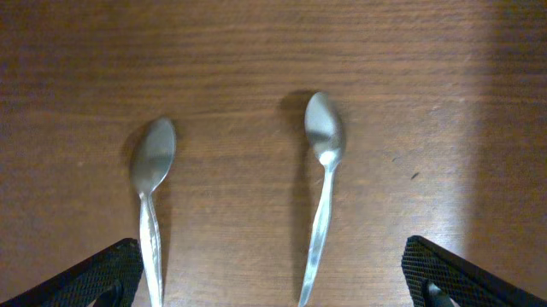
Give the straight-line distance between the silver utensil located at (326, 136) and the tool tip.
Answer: about 8.9 centimeters
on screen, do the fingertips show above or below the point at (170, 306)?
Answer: above
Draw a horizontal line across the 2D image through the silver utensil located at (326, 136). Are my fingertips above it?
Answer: no
